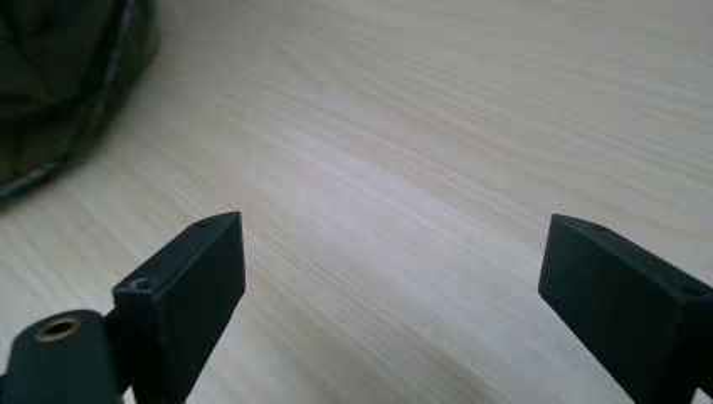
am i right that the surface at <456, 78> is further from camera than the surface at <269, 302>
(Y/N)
Y

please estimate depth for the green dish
I can't see the green dish here.

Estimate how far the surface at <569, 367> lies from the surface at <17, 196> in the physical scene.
246 millimeters

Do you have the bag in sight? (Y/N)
Y

